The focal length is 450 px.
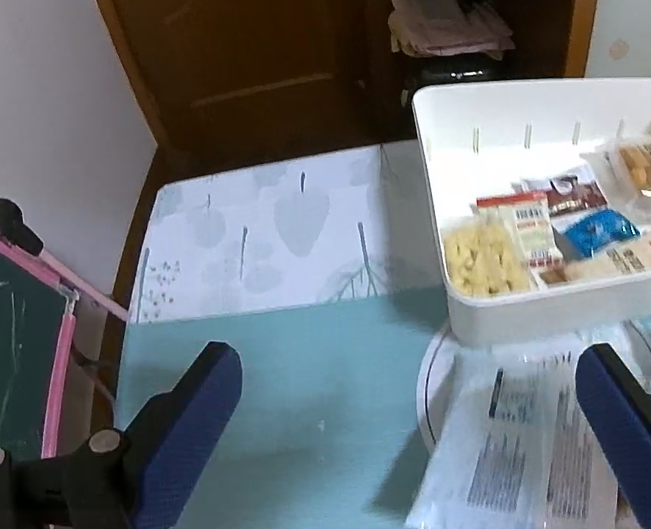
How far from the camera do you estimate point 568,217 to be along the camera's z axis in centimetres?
37.0

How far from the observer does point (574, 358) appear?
1.013ft

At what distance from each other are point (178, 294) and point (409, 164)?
27.6 centimetres

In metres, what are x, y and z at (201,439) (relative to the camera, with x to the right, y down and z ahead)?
(-0.028, 0.038, 0.092)

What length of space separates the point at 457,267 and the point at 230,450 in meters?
0.231

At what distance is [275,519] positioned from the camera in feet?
0.950

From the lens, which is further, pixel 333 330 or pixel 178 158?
pixel 178 158

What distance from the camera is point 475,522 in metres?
0.218

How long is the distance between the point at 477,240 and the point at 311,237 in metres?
0.161

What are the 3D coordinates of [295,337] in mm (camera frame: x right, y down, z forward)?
(-26, 61, 375)

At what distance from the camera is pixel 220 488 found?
12.19 inches

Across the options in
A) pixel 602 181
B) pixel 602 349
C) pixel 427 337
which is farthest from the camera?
pixel 602 181

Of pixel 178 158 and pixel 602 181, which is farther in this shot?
pixel 178 158

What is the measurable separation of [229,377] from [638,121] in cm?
50.9

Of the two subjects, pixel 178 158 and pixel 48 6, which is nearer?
pixel 48 6

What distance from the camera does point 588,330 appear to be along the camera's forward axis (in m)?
0.318

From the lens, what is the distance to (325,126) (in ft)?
5.284

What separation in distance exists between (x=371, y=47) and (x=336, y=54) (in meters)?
0.122

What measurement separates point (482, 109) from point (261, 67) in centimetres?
119.3

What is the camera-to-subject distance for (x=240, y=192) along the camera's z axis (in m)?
0.496

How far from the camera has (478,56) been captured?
3.335 ft

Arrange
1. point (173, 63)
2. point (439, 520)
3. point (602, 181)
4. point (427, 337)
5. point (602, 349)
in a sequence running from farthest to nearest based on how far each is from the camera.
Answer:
point (173, 63) → point (602, 181) → point (427, 337) → point (439, 520) → point (602, 349)

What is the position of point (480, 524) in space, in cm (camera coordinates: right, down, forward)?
(8.1, 15.1, 21.6)
